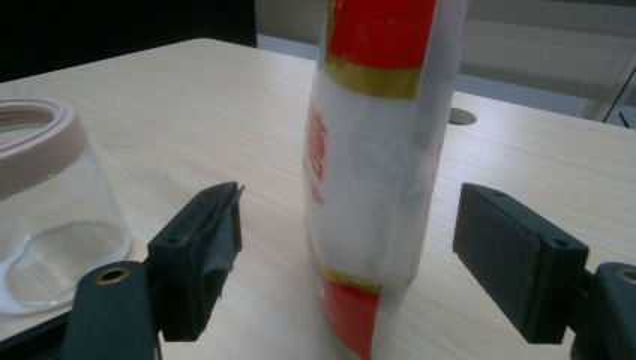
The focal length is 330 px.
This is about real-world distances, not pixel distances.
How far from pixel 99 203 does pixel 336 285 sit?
14.1 centimetres

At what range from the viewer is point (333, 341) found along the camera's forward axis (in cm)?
16.4

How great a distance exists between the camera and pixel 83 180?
16.5 cm

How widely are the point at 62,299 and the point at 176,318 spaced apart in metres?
0.157

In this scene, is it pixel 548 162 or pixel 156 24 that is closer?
pixel 548 162

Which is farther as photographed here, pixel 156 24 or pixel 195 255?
pixel 156 24

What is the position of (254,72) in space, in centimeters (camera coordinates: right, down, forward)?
(-9.7, -16.5, 50.3)

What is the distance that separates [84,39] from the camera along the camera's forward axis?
880 mm

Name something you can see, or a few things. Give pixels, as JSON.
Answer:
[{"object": "pouch", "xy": [375, 164]}]

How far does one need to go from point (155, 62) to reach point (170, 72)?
0.231 ft

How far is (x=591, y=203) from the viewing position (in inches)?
9.95

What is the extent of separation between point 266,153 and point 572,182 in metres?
0.269

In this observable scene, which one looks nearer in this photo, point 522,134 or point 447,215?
point 447,215

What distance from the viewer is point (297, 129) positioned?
0.352 m

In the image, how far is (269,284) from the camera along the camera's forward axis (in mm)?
192

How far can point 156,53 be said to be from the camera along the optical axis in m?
0.597

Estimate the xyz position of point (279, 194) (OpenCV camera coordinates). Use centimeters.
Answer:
(-3.0, 1.2, 26.2)

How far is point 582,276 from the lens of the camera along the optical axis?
66 millimetres
